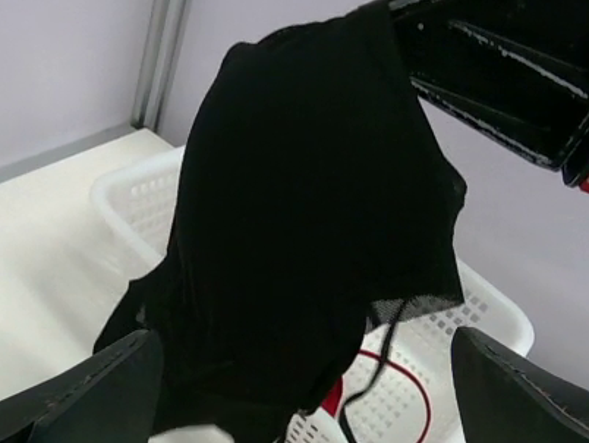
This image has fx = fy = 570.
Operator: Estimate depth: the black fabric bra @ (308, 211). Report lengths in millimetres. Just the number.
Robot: 174
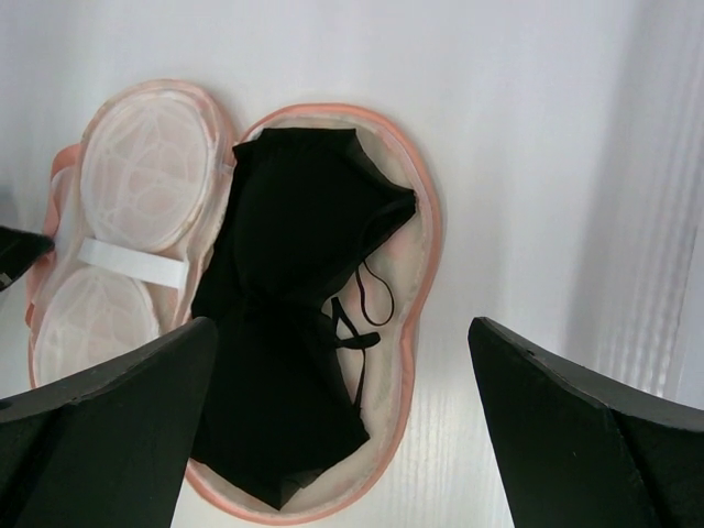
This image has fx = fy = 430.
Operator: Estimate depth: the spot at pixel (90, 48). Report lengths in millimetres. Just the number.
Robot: 462
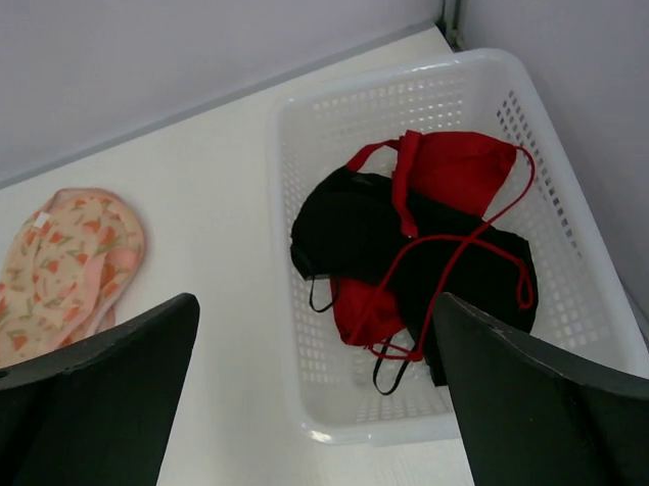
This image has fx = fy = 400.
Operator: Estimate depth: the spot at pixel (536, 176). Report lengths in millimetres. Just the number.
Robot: 372
